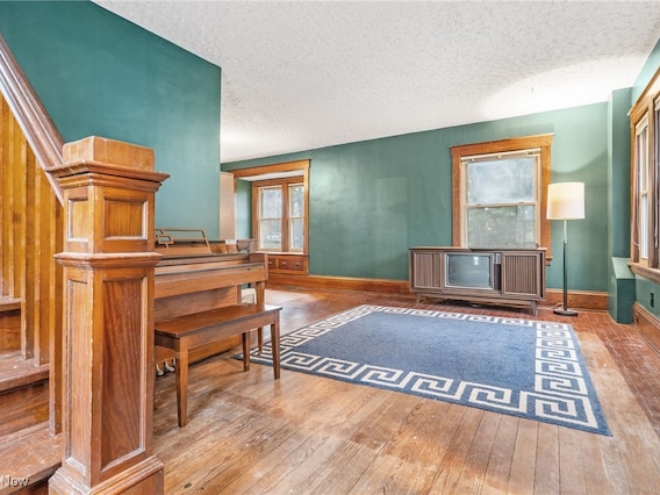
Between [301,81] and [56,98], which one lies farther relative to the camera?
[301,81]

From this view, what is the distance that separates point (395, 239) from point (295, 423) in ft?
14.7

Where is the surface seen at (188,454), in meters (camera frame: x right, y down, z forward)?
(-0.60, 0.89, 1.53)

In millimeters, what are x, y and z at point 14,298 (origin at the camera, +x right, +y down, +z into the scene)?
(-1138, 183, 1300)

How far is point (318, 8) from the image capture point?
2.62 meters

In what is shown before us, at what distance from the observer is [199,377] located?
7.87 feet

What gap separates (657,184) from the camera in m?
3.10

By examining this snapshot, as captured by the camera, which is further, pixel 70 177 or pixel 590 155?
pixel 590 155

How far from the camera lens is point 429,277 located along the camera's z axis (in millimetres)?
4934

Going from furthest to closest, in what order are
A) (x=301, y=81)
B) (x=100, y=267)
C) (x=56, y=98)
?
(x=301, y=81)
(x=56, y=98)
(x=100, y=267)

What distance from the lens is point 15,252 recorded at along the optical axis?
51.5 inches

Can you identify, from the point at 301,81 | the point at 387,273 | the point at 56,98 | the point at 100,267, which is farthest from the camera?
the point at 387,273

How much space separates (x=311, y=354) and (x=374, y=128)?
13.0 feet

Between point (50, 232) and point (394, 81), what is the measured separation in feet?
12.1

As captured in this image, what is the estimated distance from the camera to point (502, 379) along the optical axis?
2323 millimetres

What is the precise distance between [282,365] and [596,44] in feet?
12.5

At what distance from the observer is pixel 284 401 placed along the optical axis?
2032mm

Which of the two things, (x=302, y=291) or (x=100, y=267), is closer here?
(x=100, y=267)

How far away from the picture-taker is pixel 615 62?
134 inches

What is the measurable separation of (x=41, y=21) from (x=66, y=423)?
2.70m

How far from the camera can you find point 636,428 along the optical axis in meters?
1.70

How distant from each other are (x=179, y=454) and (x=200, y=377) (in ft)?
2.95

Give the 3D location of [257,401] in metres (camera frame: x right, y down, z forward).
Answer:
(-0.41, 0.88, 2.03)
